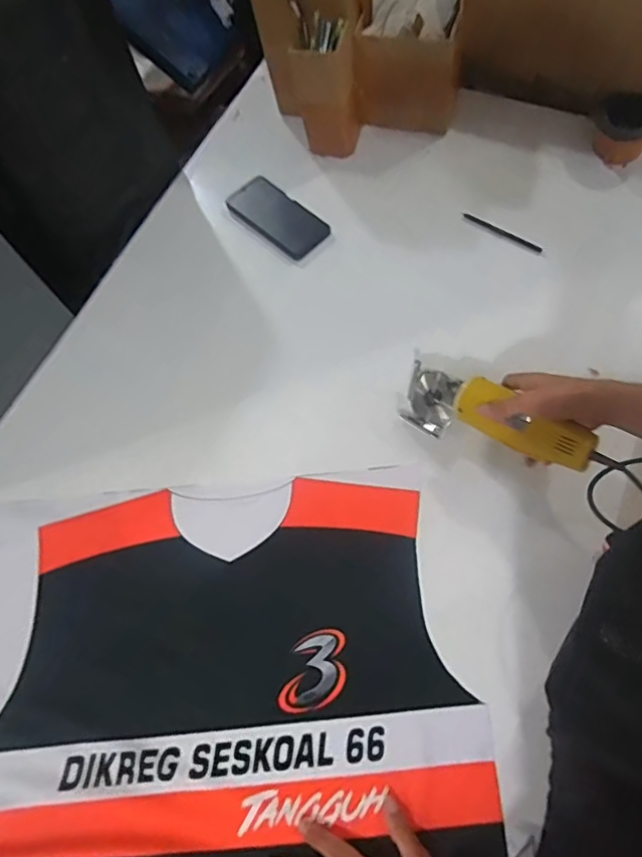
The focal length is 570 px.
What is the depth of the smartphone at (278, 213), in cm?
88.9
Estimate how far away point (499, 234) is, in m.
0.878
